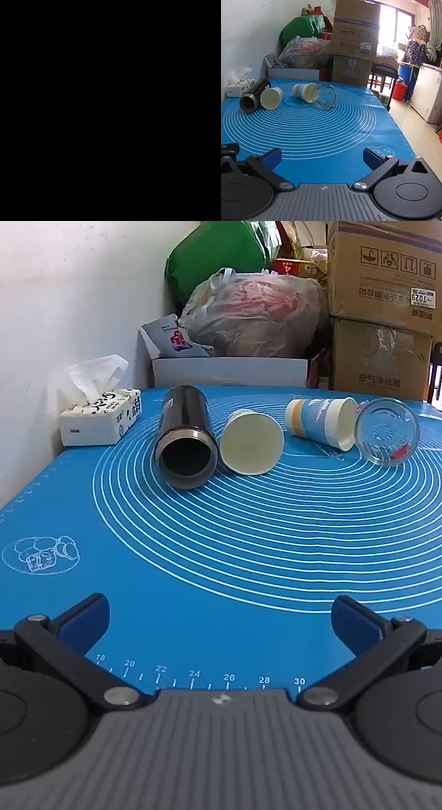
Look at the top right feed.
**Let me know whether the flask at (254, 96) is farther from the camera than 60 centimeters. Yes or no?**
no

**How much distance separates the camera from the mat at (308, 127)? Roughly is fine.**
Roughly 0.31 meters.

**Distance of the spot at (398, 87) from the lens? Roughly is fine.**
2.12 meters from the camera.

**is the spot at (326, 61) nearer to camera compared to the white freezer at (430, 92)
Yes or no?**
yes

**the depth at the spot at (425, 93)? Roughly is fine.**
I'd estimate 1.62 meters.

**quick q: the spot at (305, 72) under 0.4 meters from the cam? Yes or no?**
no

